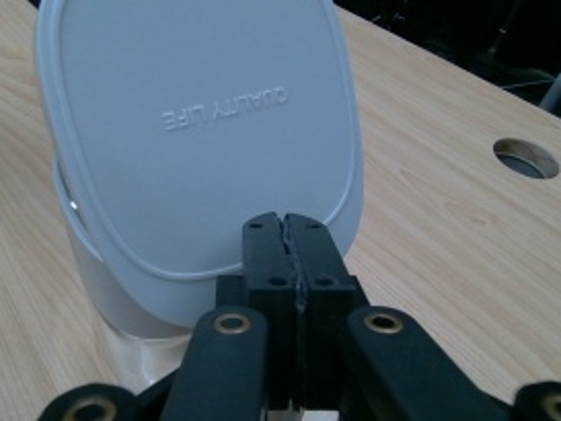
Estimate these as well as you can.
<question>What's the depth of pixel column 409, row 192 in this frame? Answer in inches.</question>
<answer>12.4 in</answer>
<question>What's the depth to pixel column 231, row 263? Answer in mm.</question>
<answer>117 mm</answer>
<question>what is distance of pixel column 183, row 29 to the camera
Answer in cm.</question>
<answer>9.9 cm</answer>
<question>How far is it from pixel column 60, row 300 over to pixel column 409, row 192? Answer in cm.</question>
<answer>23.0 cm</answer>
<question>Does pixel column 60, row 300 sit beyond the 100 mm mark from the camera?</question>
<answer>Yep</answer>
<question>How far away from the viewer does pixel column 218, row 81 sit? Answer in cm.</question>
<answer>10.9 cm</answer>
